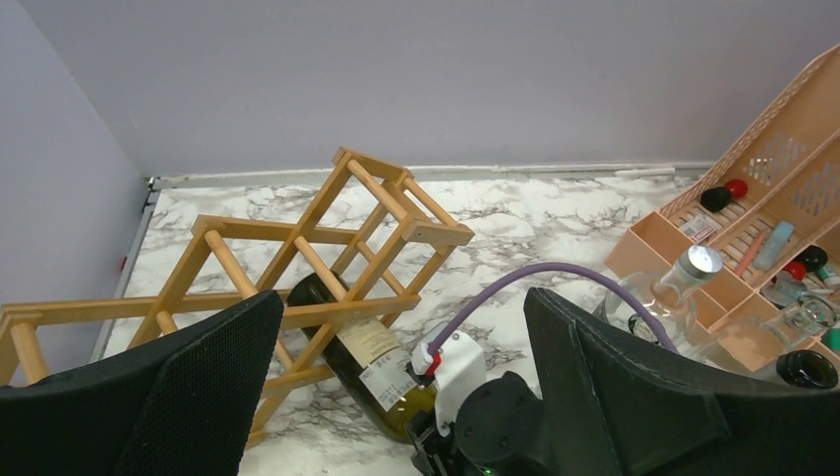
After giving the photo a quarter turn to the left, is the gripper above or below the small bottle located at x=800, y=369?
Below
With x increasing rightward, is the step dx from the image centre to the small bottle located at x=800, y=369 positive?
Yes
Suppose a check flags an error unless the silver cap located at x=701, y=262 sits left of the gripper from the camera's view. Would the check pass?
No
